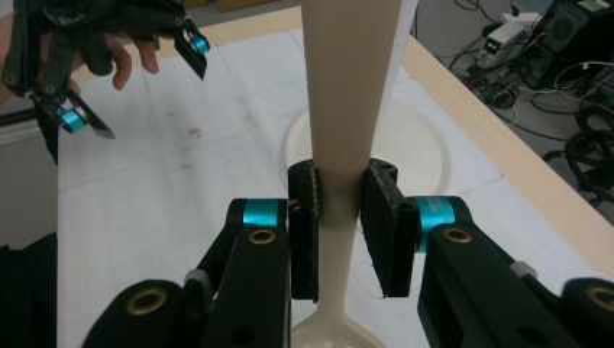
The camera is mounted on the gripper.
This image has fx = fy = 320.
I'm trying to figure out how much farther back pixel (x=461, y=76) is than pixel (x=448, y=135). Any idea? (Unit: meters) Around 1.042m.
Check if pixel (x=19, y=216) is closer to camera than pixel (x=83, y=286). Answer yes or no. No.
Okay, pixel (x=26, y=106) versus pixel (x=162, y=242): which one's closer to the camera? Pixel (x=162, y=242).
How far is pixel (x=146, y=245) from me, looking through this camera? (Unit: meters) Around 0.332m.
